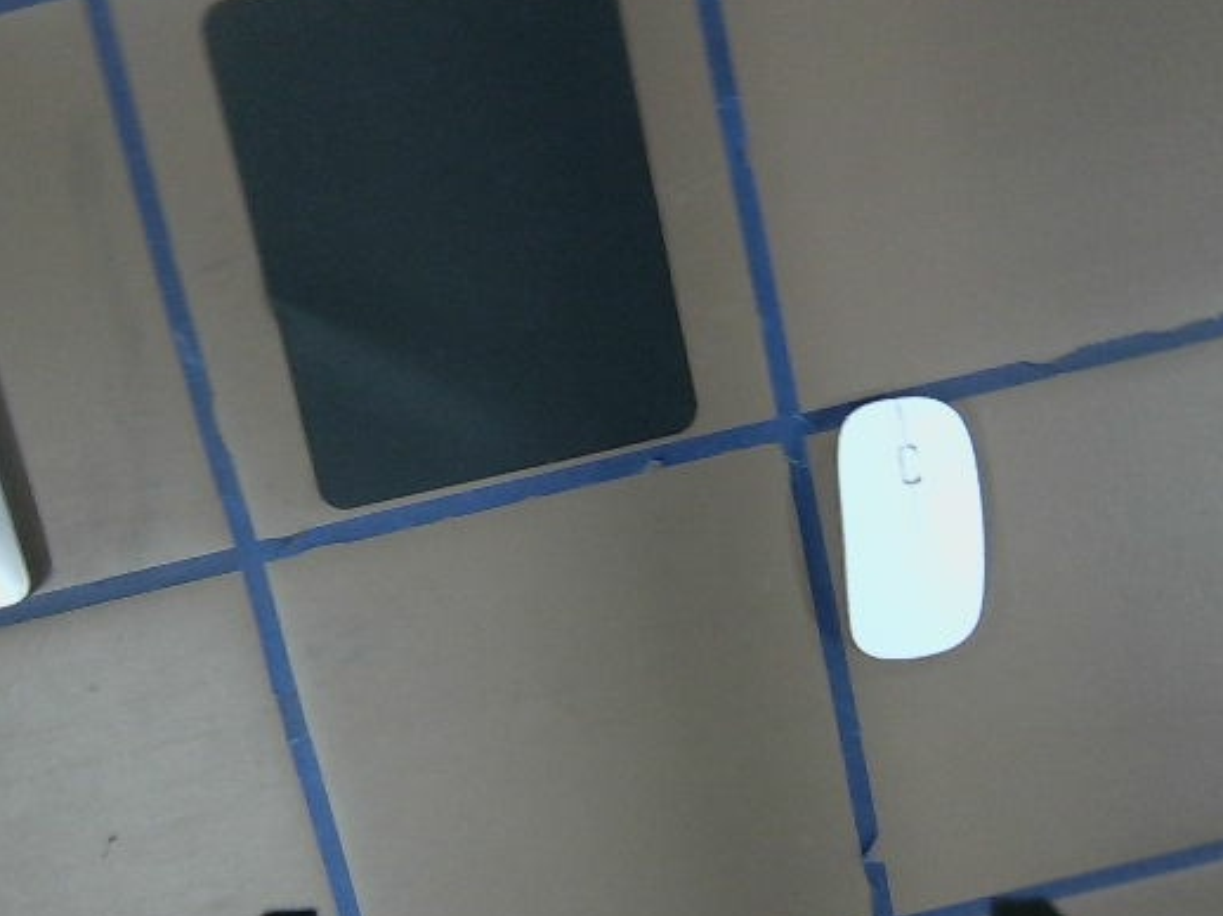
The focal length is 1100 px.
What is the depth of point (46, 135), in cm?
43.8
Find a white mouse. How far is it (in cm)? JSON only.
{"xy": [910, 492], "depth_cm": 45.6}
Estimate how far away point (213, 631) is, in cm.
47.5
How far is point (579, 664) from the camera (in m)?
0.483
